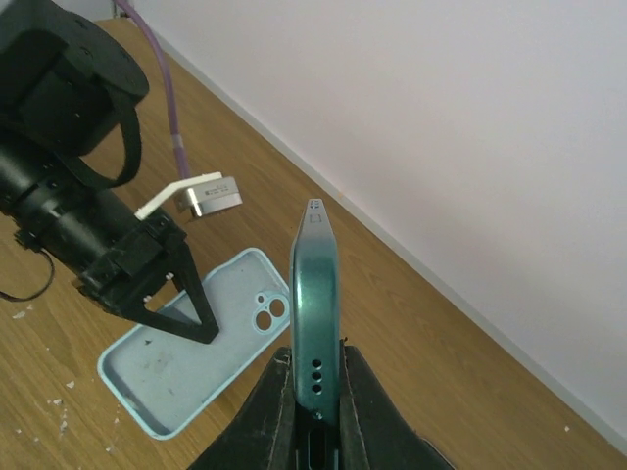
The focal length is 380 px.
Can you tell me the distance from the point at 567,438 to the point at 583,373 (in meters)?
0.08

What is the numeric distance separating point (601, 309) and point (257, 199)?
426 millimetres

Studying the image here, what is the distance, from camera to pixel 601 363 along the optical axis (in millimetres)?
447

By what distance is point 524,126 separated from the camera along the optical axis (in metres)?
0.38

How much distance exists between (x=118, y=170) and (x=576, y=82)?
502 millimetres

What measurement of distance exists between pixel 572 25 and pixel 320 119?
308 mm

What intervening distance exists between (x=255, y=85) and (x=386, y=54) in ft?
0.79

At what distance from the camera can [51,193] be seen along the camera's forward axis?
0.757ft

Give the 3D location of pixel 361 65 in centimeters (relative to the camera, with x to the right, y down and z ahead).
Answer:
(5.7, -20.7, 46.1)

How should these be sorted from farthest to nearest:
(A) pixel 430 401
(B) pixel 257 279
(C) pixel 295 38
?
1. (C) pixel 295 38
2. (A) pixel 430 401
3. (B) pixel 257 279

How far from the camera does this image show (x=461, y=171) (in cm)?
44.4

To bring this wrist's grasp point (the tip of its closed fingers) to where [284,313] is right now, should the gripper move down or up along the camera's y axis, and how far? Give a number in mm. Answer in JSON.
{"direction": "down", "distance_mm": 35}

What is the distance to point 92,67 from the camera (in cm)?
19.9

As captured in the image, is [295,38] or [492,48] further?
[295,38]

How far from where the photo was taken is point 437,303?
0.50 metres

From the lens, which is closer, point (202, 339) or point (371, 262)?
point (202, 339)

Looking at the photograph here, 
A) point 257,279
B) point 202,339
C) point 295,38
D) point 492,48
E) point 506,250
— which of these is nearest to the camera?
point 202,339

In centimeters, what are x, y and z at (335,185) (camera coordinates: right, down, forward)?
(3.1, -7.8, 58.5)

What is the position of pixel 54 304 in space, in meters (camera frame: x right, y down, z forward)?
(-0.249, 0.065, 0.363)

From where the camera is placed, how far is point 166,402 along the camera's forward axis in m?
0.27

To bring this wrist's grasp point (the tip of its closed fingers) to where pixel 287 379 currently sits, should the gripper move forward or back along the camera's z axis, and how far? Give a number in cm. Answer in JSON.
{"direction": "back", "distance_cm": 1.9}

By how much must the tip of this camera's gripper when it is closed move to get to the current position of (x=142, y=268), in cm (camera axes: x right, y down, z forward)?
(-11.4, -1.2, 15.7)

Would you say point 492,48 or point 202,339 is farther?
point 492,48

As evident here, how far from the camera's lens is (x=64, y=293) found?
372mm

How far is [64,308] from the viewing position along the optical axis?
1.191ft

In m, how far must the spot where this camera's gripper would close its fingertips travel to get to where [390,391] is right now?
0.35

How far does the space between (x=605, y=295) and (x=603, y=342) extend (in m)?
0.07
